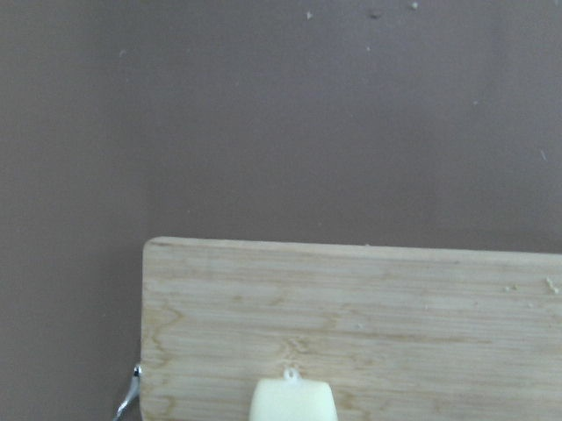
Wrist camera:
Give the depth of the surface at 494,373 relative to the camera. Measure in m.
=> About 0.182 m.
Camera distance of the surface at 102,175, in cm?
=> About 21.0 cm.
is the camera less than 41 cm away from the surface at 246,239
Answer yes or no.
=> Yes.
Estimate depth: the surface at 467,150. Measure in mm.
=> About 198 mm.
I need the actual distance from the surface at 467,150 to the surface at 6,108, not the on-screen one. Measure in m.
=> About 0.236 m.
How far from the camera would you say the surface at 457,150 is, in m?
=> About 0.198 m.
